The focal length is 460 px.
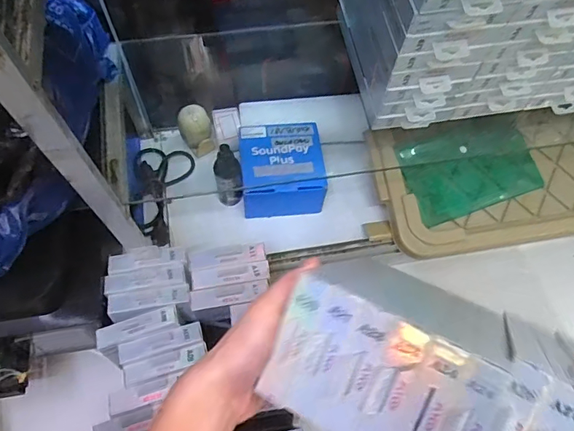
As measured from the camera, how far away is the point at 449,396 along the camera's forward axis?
0.307 metres

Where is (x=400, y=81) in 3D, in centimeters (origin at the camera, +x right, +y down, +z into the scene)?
(12.4, -14.7, 51.0)

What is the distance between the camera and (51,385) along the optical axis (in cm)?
73.6

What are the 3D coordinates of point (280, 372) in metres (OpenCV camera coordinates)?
(-0.005, 0.118, 0.348)

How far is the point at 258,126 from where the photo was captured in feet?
2.468

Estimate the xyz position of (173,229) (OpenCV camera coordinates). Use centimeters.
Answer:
(-18.8, 2.4, 76.9)

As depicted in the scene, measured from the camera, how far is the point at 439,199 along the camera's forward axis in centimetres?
75.0

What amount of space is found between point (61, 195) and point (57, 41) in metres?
0.180

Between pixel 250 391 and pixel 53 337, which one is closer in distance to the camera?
pixel 250 391

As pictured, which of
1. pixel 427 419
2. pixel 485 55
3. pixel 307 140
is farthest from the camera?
pixel 307 140

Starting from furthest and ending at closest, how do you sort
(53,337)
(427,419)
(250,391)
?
(53,337) → (250,391) → (427,419)

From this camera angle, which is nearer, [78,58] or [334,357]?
[334,357]

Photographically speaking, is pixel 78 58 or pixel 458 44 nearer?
pixel 458 44

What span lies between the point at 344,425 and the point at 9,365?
0.510 metres

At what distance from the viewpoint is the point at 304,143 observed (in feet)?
2.436

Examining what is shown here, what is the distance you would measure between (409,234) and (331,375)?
438mm

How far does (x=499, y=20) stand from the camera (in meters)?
0.451

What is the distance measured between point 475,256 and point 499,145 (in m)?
0.194

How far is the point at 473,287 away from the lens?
79.6 centimetres

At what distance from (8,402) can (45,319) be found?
0.247m

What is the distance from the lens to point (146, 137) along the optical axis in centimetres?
83.5

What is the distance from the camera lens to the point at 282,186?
0.712 metres

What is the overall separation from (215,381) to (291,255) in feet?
1.364
